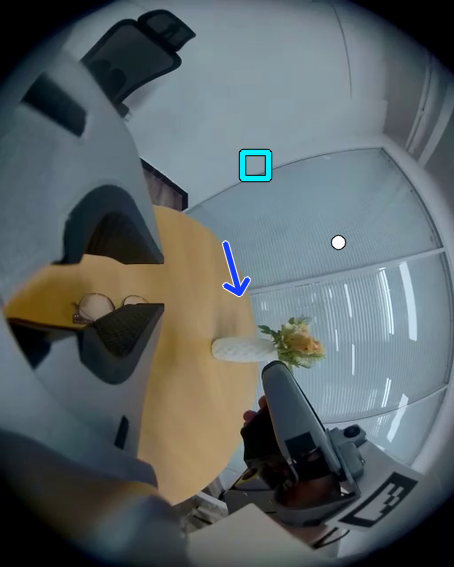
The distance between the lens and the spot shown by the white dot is 729 mm.
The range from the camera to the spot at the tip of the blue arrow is 734 mm.
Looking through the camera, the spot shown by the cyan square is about 1033 mm away.
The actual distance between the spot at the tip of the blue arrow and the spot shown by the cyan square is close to 1251 mm.
